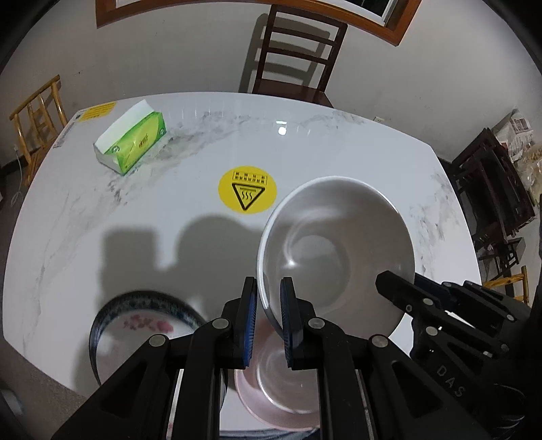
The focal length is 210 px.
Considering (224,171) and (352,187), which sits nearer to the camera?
(352,187)

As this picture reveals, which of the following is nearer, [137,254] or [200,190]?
[137,254]

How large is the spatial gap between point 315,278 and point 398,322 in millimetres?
77

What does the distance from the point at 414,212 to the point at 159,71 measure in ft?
4.040

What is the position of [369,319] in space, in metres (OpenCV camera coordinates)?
(0.076, 0.068, 0.136)

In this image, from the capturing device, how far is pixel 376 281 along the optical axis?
136mm

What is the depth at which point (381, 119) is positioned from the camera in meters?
1.134

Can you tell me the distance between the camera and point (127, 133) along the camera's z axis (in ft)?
0.914

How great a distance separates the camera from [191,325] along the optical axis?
0.212 meters

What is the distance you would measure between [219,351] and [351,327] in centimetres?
11.3

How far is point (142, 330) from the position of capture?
8.10 inches

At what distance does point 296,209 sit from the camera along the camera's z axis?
136mm

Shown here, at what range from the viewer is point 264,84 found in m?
0.785

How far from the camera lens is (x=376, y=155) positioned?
46.0 cm

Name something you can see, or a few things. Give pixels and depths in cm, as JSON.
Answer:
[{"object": "marble table", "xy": [136, 210], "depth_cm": 29.0}]

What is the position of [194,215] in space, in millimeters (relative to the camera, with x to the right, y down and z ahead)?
(-115, -23, 306)

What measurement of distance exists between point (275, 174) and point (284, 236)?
240 millimetres

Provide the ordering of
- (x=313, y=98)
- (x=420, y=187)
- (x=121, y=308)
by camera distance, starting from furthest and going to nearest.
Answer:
(x=313, y=98) → (x=420, y=187) → (x=121, y=308)
